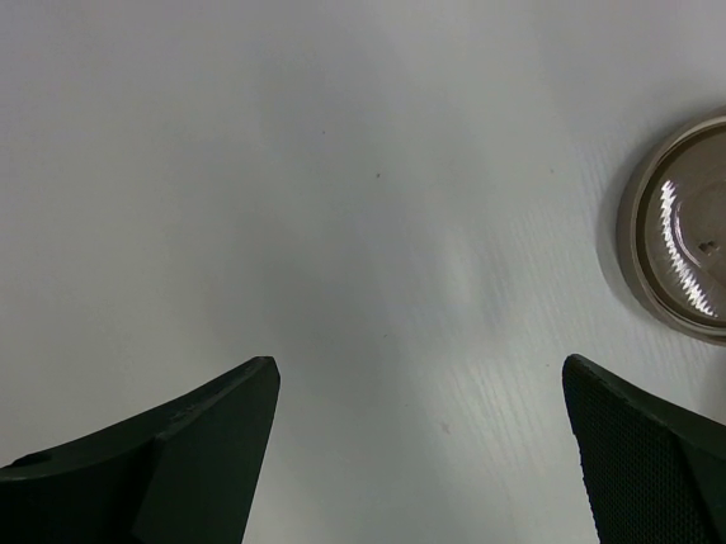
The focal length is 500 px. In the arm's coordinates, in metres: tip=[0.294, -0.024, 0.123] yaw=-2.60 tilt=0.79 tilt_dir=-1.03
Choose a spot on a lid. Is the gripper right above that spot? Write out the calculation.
Lid: pixel (715, 247)
Spot straight below the gripper: (420, 326)
Offset right in the image ≈ 0.146 m
Offset up in the image ≈ 0.038 m
Image right, in the arm's axes = (cos(yaw), sin(yaw)) = (cos(-2.60), sin(-2.60)) = (-0.857, -0.516)
Image up, in the arm's axes = (-sin(yaw), cos(yaw)) = (0.516, -0.857)
Move = offset right × image right + offset up × image up = 0.146 × (-0.857, -0.516) + 0.038 × (0.516, -0.857) = (-0.106, -0.108) m
New position = tip + move = (0.294, -0.024) + (-0.106, -0.108) = (0.188, -0.132) m
Distance to move = √((-0.106)² + (-0.108)²) = 0.151 m
Lined up (within 0.02 m)? 0.151 ≥ 0.02, so no
